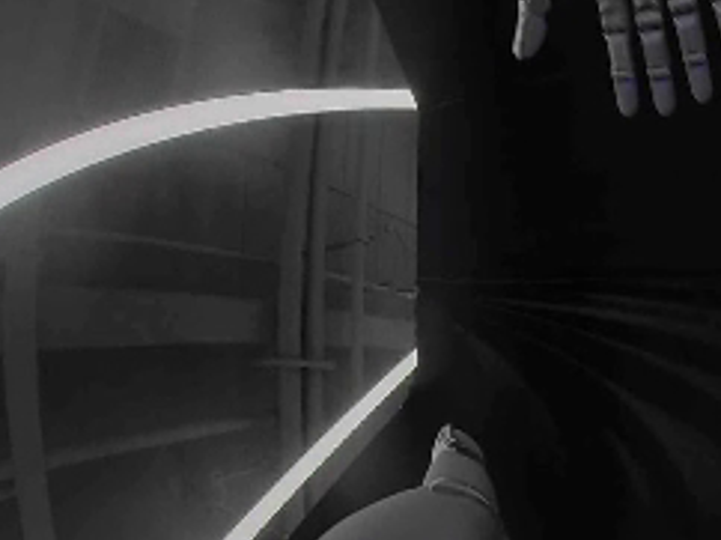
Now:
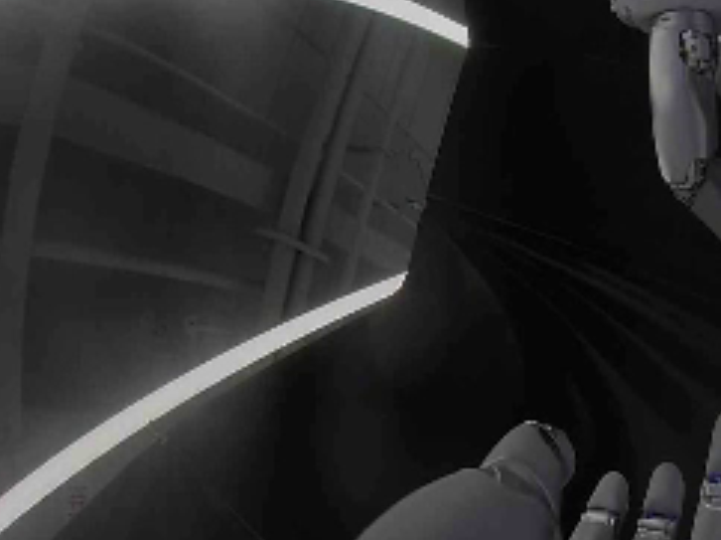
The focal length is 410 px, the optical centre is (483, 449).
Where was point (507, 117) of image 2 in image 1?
[478, 172]
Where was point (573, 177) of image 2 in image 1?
[560, 211]
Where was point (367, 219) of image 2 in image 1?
[362, 308]
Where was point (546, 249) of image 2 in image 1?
[551, 296]
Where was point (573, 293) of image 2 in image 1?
[590, 335]
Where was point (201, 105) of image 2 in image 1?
[174, 265]
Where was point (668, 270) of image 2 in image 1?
[679, 273]
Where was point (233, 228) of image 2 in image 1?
[235, 370]
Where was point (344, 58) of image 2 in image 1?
[300, 163]
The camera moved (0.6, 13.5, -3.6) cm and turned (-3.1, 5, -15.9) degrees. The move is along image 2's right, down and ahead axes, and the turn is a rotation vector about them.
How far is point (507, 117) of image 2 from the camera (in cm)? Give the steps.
Match in image 1: (478, 172)
Lens distortion: too large to triangulate
Depth ≈ 133.6 cm
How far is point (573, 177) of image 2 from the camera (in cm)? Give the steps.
Match in image 1: (560, 211)
Lens distortion: too large to triangulate
Depth ≈ 125.5 cm
